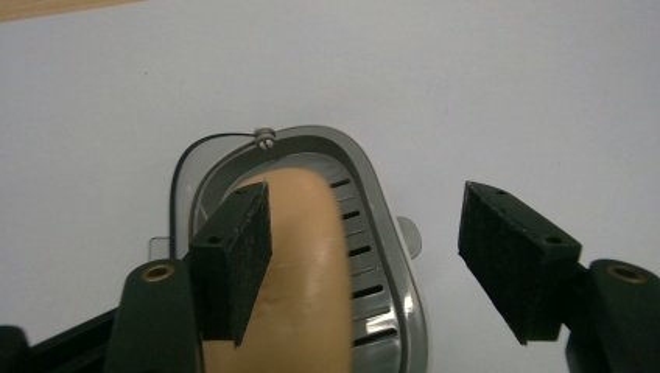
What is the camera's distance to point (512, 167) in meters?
0.218

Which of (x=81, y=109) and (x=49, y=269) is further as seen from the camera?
(x=81, y=109)

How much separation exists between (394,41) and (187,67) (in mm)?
163

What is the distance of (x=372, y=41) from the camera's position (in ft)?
0.901

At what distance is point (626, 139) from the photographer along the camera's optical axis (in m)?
0.238

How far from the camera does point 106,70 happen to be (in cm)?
23.8

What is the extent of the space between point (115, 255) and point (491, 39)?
317mm

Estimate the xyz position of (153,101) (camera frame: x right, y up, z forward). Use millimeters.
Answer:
(-119, 57, 226)

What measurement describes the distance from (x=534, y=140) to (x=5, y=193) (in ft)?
1.066

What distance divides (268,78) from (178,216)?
0.492ft

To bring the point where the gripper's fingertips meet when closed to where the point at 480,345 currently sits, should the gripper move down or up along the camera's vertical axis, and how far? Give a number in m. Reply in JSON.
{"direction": "down", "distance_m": 0.069}

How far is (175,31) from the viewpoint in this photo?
264 mm

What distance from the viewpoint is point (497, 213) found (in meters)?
0.080

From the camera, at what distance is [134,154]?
20.3 cm

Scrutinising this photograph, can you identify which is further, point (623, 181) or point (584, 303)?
point (623, 181)

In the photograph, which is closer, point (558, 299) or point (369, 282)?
point (558, 299)

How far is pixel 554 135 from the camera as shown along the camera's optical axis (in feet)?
0.771

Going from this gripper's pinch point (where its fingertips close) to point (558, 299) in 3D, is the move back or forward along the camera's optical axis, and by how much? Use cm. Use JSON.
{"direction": "back", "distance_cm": 4.6}

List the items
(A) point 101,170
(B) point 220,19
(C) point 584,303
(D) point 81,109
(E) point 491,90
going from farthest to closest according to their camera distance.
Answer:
(B) point 220,19 > (E) point 491,90 > (D) point 81,109 > (A) point 101,170 > (C) point 584,303

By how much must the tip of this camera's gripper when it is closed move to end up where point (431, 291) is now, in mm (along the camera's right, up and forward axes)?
(43, -46, 60)

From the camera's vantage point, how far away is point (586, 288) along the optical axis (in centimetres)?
6.3

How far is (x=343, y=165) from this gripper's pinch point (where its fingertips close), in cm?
4.5

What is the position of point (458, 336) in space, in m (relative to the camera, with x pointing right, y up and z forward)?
(0.062, -0.073, 0.163)

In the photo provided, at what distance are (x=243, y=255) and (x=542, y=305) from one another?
0.205 feet

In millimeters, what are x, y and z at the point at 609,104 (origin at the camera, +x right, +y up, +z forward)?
(213, 63, 255)

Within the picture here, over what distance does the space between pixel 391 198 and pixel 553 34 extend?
236 millimetres

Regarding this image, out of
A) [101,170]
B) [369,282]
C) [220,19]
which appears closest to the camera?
[369,282]
